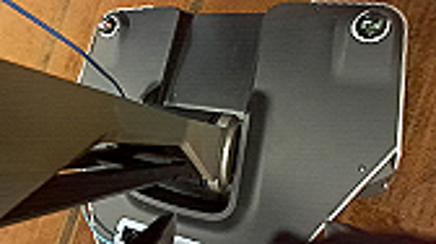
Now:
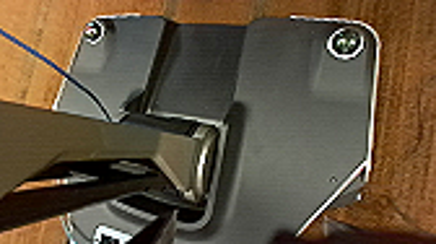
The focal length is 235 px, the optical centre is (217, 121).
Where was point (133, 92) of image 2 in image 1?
[150, 84]
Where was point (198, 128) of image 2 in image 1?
[221, 116]
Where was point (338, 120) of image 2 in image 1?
[364, 107]
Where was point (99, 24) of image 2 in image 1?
[113, 17]
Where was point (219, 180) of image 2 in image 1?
[242, 170]
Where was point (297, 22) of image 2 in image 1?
[318, 6]
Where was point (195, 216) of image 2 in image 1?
[219, 207]
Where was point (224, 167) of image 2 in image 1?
[247, 157]
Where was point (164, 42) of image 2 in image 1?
[179, 33]
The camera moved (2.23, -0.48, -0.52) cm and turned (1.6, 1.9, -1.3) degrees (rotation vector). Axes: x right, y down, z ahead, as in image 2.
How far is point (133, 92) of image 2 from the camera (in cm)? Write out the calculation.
In image 1: (150, 84)
Lens distortion: small
With the camera's turn undone = (150, 84) rotated by (-1.6, -1.9, 1.3) degrees = (143, 89)
Disparity in x = 143 - 133 = 10 px
Pixels from centre = 143 - 217 = -74 px
Depth = (focal length · move right - pixels from centre · move ahead) / disparity = (235 · 2.23 - (-74) · (-0.52)) / 10 = (524.05 - 38.48) / 10 = 485.57 / 10 = 48.6 cm
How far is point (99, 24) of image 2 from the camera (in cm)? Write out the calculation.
In image 1: (113, 17)
Lens distortion: small
With the camera's turn undone = (113, 17) rotated by (-1.6, -1.9, 1.3) degrees = (107, 21)
Disparity in x = 107 - 99 = 8 px, too small to triangulate
Estimated depth ≈ 55.4 cm
